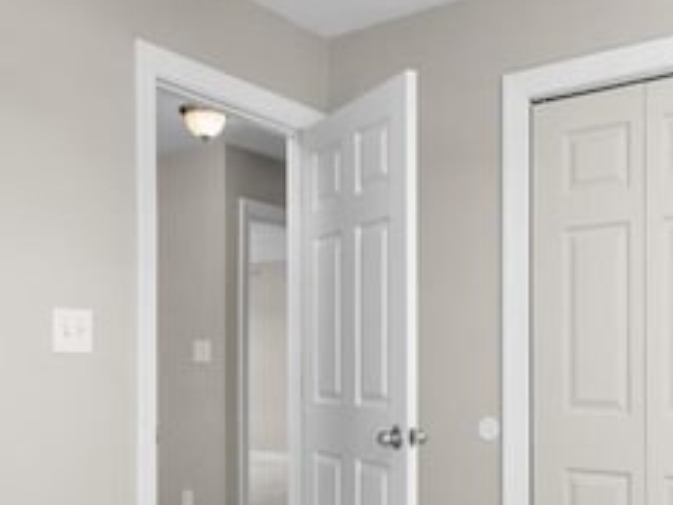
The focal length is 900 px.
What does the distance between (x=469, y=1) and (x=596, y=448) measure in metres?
1.63

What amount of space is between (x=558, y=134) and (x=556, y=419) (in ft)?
3.12

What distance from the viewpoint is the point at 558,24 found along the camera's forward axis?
120 inches

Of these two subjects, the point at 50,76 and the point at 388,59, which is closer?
the point at 50,76

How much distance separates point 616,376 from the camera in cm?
281

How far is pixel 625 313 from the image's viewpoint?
2814mm

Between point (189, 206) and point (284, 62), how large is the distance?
2.24 meters

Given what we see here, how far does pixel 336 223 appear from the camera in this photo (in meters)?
3.23

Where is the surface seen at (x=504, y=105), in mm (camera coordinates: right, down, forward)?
(580, -494, 3146)

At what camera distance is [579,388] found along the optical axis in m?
2.89

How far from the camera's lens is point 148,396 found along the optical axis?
9.01ft

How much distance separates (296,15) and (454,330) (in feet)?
4.27

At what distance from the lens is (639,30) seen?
113 inches

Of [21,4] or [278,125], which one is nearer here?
[21,4]

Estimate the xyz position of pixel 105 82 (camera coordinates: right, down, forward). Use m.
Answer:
(-0.67, -0.49, 2.73)

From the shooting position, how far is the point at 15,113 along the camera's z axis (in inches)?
97.5

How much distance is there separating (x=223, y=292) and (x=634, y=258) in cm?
293

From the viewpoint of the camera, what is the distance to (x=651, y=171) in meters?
2.81

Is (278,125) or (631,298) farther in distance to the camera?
(278,125)

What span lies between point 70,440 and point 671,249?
187 cm

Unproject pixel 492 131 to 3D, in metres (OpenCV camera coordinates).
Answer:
(0.55, -0.41, 3.18)
